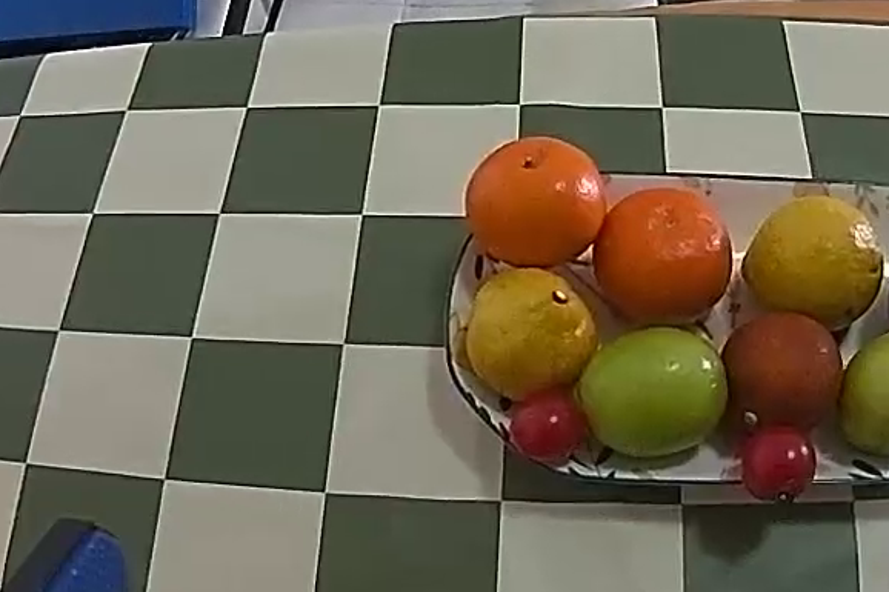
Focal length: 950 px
**Question:** Splitting the image with a vertical line between the lemon seen at [811, 257] and the small red fruit seen at [546, 425], is the lemon seen at [811, 257] in the left or right part?
**Answer:** Right

**Question:** Suppose a calibration error shifted a marker from the lemon seen at [811, 257] to the small red fruit seen at [546, 425]. In which direction is the shift, right or left?
**Answer:** Left

**Question:** A puck slides from the plate seen at [743, 202] horizontally toward the left border of the image. Will it go over the image's central vertical line?
**Answer:** Yes

